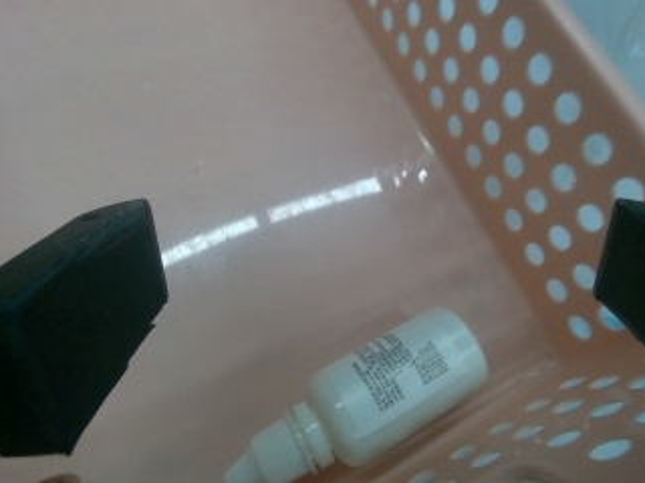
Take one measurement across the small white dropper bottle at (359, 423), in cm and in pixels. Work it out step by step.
Physical size: about 2.9 cm
Opposite edges: (322, 369), (380, 454)
Size in the image = sqrt((380 - 322)^2 + (454 - 369)^2) = 103 px
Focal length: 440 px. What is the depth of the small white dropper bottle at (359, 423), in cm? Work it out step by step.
Depth = focal length * physical size / size in the image = 440 * 2.9 / 103 = 12.4 cm
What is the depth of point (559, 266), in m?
0.152
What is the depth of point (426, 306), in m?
0.169
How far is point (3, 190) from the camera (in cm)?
16.1
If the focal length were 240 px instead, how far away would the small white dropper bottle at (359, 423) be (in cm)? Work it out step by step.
Depth = focal length * physical size / size in the image = 240 * 2.9 / 103 = 6.8 cm
